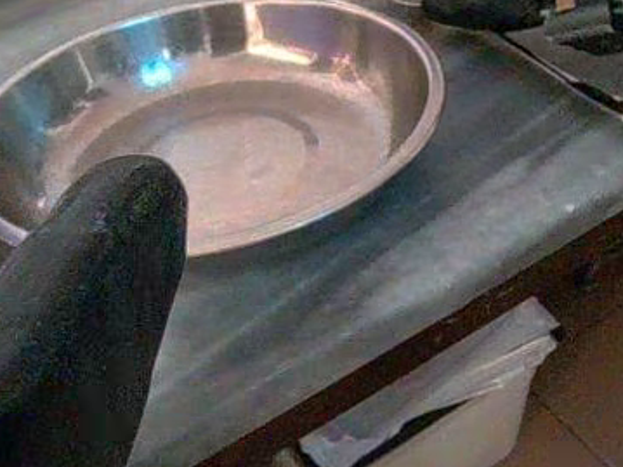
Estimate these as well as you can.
Input: how far is the point at 91,243 from the plate at 207,110 in real life
Roughly is fine.
Output: approx. 200 mm
Input: camera to the point at 91,243 distance pls
Roughly is fine.
Output: approx. 76 mm
Input: delta depth the point at 474,6 vs the point at 599,242? Roughly is fine.
Output: approx. 44 mm
Input: Which lies at the greater depth: the plate at 207,110 or the point at 302,337?
Output: the plate at 207,110
Input: Of the point at 54,236 and the point at 344,169, is the latter farther from the camera? True or false?
Output: true
Input: How far apart, point to point, are the point at 599,242 and the point at 302,337? Roughly is fine.
Output: approx. 107 mm
Input: Tell me the distance from the camera to the point at 367,280. Roughly is fine.
Output: approx. 202 mm
